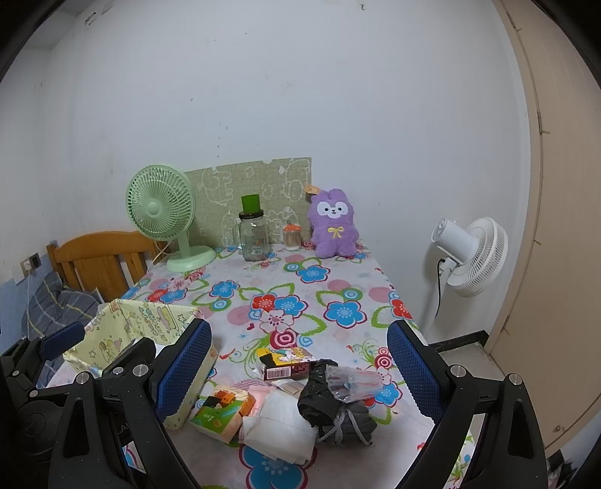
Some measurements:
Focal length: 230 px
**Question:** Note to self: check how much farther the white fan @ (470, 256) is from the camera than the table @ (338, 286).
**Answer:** around 91 mm

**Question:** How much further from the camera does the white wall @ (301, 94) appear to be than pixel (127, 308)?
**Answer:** around 287 mm

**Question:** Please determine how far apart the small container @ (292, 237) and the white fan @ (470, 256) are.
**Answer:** around 595 mm

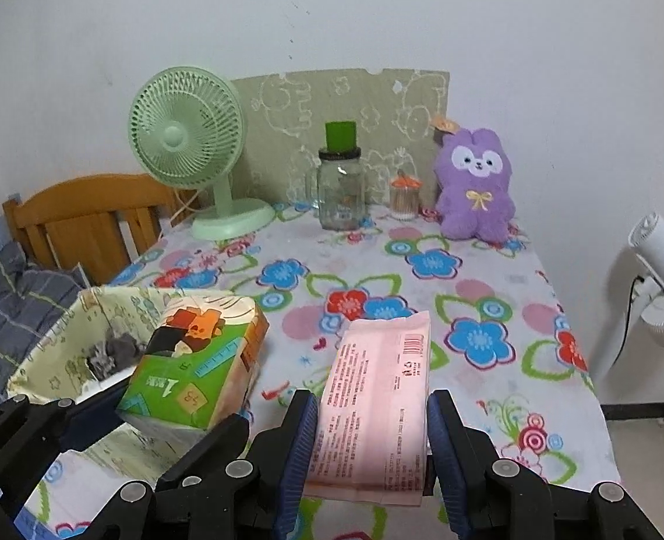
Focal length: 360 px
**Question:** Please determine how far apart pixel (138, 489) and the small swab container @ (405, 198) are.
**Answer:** around 636 mm

